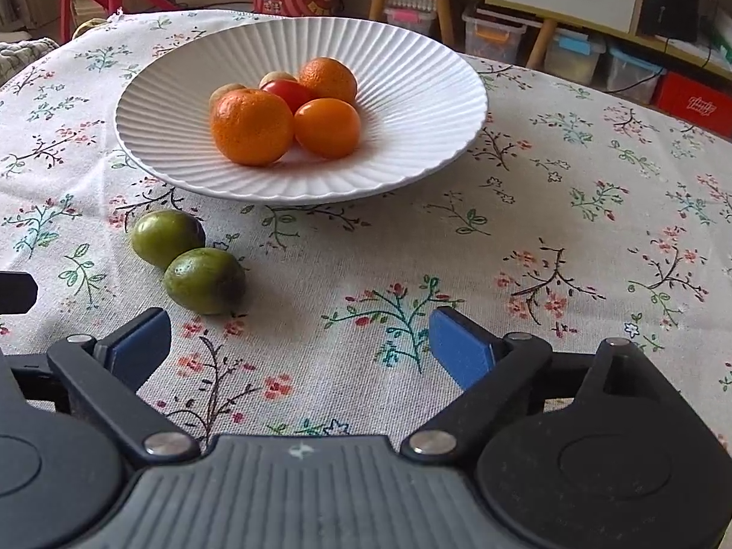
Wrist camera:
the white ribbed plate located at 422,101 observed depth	25.1 centimetres
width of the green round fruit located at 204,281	3.2 centimetres
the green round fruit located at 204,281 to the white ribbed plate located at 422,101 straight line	16.3 centimetres
